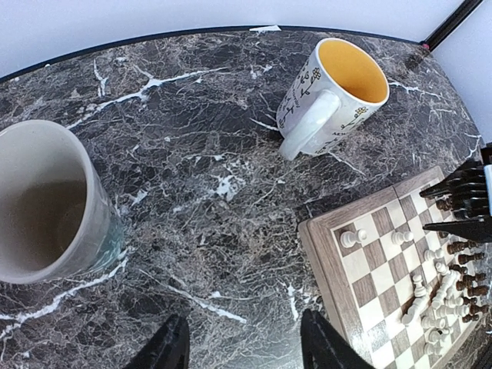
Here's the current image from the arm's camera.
hmm, the board seen at (327,254)... left of my hand or right?
Answer: Right
my fingertips and the grey cup seen at (42,204): how far apart?
Answer: Approx. 0.198 meters
Move the jaws to point at the mug seen at (330,96): how far each way?
Answer: 0.077 meters right, then 0.072 meters up
After a 0.08 meters push forward along its pointing axis, is the end effector still shy of the board seen at (327,254)? Write 1 for yes and 0 for no.
Answer: 1
